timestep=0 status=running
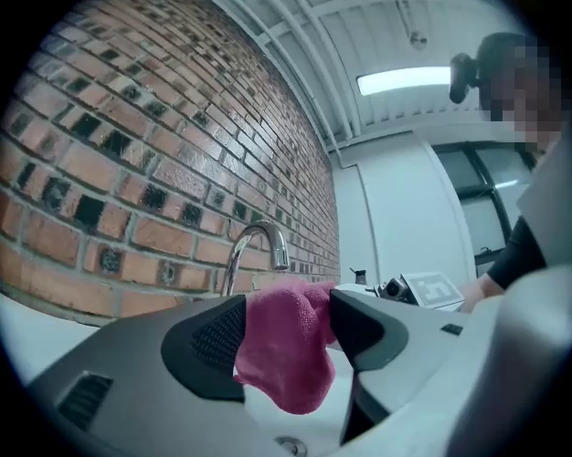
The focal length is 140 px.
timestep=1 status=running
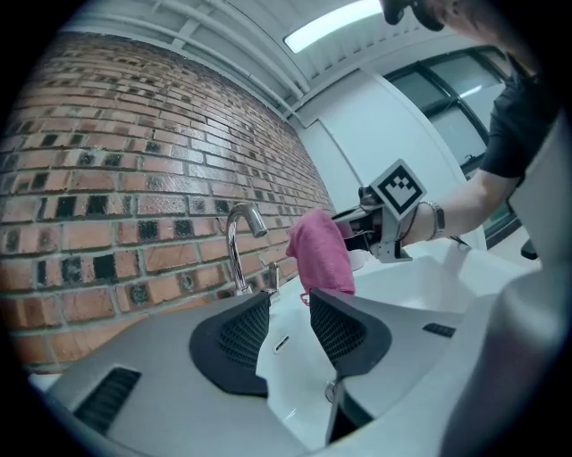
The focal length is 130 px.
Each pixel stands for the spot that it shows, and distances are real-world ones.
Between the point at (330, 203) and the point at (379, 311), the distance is 140.8cm.
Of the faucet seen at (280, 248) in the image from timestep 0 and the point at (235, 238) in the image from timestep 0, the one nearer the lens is the faucet seen at (280, 248) in the image from timestep 0.
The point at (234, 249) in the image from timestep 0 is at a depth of 24.2cm.
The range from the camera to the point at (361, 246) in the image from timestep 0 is 134.7cm.
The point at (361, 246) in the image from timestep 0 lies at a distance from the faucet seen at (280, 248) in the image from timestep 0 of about 144.3cm.
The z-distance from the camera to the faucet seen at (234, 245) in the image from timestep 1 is 27.6cm.
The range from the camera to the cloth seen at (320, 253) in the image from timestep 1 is 18.1cm.
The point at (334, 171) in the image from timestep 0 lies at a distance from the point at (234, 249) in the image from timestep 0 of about 196.1cm.
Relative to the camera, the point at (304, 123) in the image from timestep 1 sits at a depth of 160.0cm.
